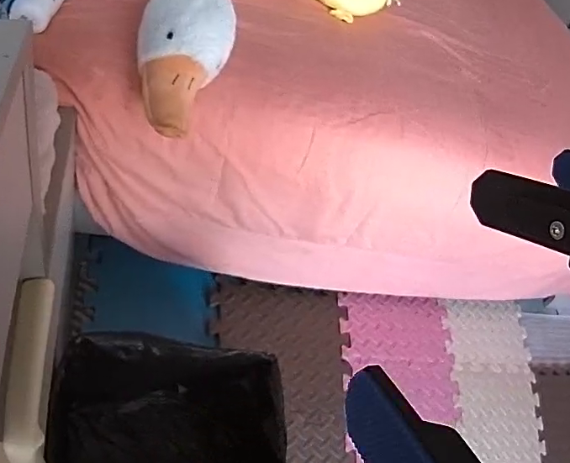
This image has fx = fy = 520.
> Which has the lower depth value, the spot at pixel column 482, row 44 or the spot at pixel column 95, row 203?
The spot at pixel column 95, row 203, by the look of it.
> Is the spot at pixel column 317, row 366 less than 30 in out from the lens?
no
> Is the spot at pixel column 327, row 212 at a shallower depth than the spot at pixel column 508, row 442?
yes
> Determine whether the spot at pixel column 498, row 255 is positioned at a distance of less than 20 in from the camera.
no
> Please report the distance between the lens and the spot at pixel column 512, row 47. Give it in inches.
47.6 in or so.
